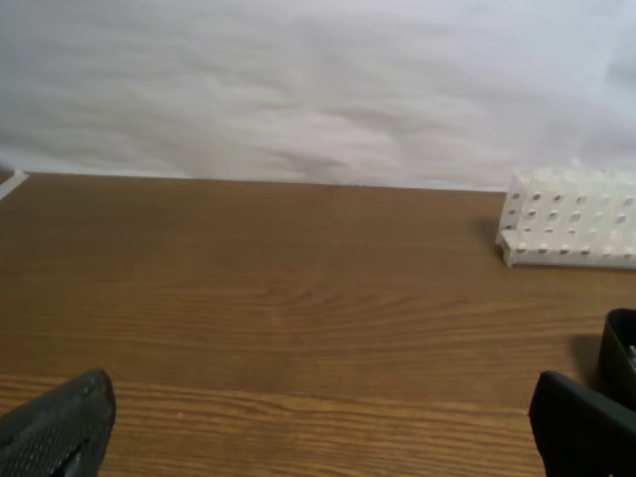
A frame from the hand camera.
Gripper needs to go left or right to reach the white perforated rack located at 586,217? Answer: Going by the photo, right.
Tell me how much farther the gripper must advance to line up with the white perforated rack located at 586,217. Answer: It's 0.334 m.
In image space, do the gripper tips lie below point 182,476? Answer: No.
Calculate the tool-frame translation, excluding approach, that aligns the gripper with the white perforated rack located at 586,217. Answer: Go 0.260 m to the right and 0.098 m down.
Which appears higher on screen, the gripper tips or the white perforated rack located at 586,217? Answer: In the camera image, the white perforated rack located at 586,217 appears higher than the gripper tips.
